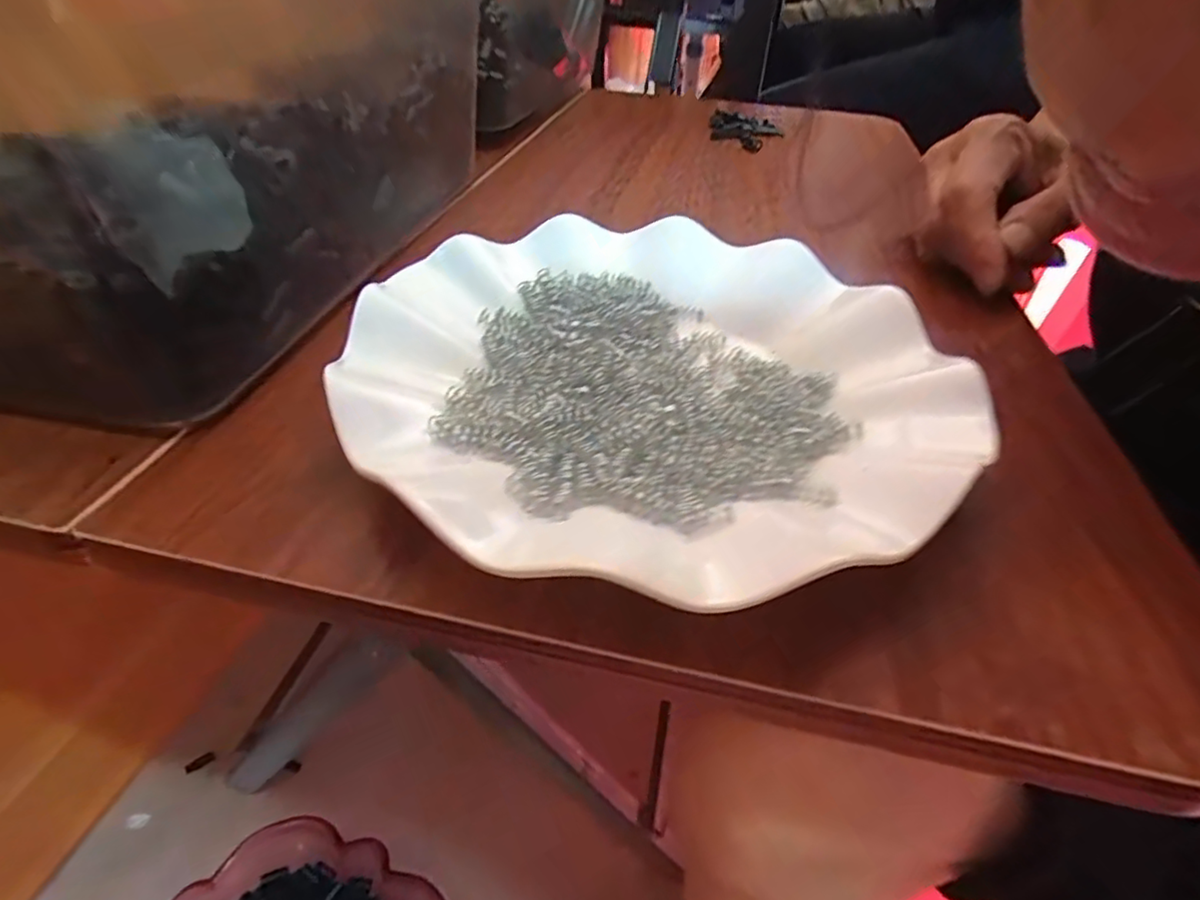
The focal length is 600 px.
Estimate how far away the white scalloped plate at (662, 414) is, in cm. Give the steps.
Opposite edges: (346, 341), (995, 462)
True size ≈ 21.5 cm
Size in pixels = √((995 − 346)² + (462 − 341)²) = 660 px
Distance = focal length × true size / size in pixels = 600 × 21.5 / 660 = 19.5 cm
